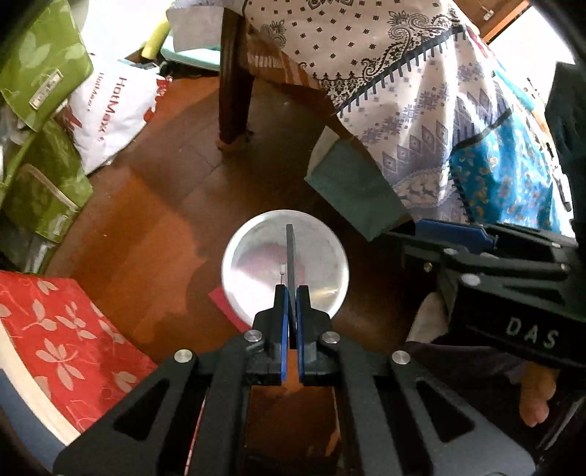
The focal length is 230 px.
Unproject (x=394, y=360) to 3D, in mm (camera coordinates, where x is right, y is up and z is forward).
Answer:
(34, -42, 63)

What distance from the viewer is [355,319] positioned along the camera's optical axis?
20.18 inches

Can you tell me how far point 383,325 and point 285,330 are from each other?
54.3cm

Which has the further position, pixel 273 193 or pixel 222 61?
pixel 273 193

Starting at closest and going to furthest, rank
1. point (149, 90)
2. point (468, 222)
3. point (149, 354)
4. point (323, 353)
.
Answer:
point (323, 353) < point (468, 222) < point (149, 354) < point (149, 90)

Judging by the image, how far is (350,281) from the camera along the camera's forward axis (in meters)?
0.529

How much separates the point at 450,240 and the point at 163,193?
538 mm

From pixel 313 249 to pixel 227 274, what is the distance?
15.7cm

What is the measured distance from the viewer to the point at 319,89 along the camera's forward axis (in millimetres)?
204

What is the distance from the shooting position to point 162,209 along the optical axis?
451 mm

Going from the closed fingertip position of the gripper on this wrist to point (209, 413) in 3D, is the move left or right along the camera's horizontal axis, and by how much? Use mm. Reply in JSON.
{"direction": "left", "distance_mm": 21}

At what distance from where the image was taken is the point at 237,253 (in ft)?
1.034

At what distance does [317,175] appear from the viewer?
520mm

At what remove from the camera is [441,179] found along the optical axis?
0.191m

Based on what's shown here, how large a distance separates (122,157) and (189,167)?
0.687 ft

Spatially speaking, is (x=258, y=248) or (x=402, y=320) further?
(x=402, y=320)

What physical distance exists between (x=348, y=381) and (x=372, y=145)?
0.203 metres

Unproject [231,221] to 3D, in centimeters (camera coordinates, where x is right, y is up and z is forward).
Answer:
(-13.9, 3.4, 48.9)

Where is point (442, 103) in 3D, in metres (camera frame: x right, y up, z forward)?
(0.133, 0.118, 0.141)

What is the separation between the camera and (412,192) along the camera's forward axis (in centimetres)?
22.4

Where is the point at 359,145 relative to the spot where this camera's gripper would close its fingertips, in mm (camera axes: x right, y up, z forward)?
(68, 127, 80)

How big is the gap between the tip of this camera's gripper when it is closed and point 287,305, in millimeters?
29

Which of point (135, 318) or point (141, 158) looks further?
point (141, 158)

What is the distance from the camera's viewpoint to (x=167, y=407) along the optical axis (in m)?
0.041

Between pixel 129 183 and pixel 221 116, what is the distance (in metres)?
0.283

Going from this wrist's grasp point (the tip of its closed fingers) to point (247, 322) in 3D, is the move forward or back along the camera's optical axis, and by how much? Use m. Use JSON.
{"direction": "forward", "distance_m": 0.148}

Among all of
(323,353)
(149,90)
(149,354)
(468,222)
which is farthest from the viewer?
(149,90)
